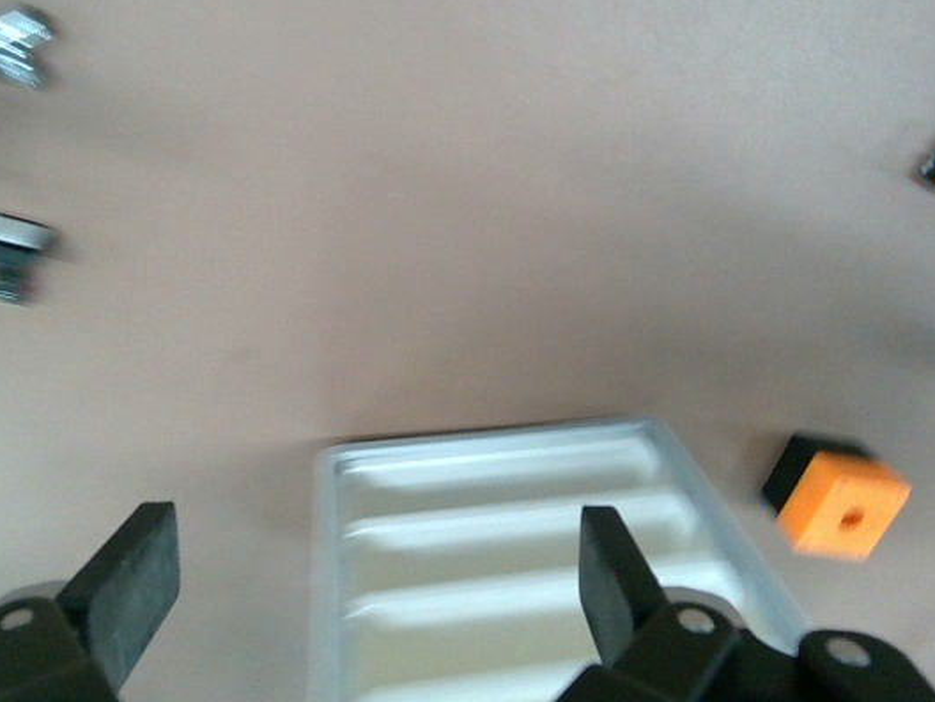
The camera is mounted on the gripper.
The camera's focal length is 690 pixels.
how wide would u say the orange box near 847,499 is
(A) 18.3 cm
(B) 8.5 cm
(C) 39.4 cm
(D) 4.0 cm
(B) 8.5 cm
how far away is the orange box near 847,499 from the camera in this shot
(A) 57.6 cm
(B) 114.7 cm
(A) 57.6 cm
